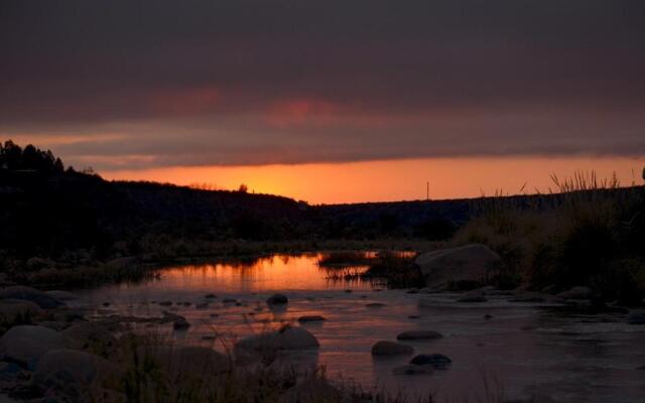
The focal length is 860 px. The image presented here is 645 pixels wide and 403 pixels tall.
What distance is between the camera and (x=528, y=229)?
20453mm

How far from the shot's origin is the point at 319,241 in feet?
151

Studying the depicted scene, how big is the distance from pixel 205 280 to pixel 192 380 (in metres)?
15.5

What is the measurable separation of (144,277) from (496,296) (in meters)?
10.0

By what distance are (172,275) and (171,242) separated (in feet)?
61.2

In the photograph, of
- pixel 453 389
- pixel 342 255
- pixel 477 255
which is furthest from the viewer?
pixel 342 255

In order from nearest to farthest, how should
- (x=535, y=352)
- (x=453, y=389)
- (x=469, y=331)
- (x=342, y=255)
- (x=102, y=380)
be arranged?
1. (x=102, y=380)
2. (x=453, y=389)
3. (x=535, y=352)
4. (x=469, y=331)
5. (x=342, y=255)

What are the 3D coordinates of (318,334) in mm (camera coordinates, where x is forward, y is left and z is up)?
(10656, 44, -1655)

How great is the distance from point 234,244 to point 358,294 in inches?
910

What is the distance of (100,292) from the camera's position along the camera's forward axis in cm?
1784

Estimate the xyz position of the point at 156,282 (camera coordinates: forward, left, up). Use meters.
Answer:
(20.16, 3.89, -1.90)

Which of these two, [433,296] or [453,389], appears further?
[433,296]

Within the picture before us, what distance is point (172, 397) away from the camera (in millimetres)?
5027

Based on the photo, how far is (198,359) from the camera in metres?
6.34

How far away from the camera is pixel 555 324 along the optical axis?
11266 mm

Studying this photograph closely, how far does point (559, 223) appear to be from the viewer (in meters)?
16.0

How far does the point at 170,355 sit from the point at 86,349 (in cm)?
288

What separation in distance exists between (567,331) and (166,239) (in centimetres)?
3386

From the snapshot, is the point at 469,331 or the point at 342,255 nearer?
the point at 469,331

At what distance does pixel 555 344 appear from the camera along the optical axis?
9.58 metres

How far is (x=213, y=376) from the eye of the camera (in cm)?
548

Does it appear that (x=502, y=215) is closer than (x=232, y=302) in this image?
No

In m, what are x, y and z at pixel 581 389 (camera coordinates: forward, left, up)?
(7.05, -2.12, -1.54)
